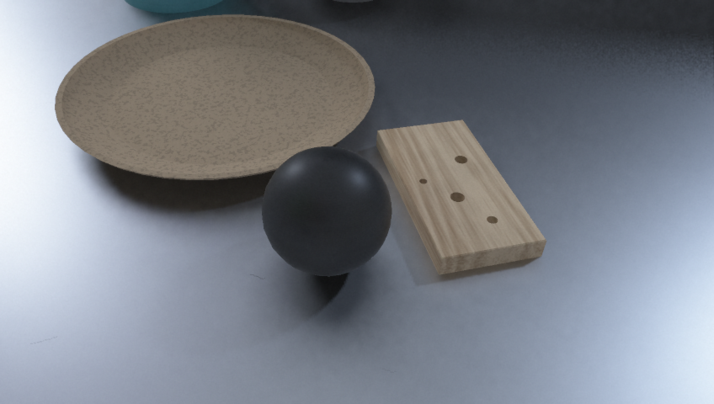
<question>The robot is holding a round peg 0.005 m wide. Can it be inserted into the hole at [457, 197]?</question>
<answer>yes</answer>
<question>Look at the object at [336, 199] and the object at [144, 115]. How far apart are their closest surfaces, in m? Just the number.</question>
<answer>0.027</answer>
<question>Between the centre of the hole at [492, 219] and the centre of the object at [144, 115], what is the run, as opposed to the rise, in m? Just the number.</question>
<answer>0.187</answer>
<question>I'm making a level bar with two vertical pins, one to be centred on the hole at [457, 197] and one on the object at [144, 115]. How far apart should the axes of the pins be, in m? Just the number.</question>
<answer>0.165</answer>
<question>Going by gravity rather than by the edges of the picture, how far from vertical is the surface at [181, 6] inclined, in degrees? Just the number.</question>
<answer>7</answer>
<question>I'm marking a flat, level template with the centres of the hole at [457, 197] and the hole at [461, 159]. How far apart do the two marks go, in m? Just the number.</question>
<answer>0.032</answer>
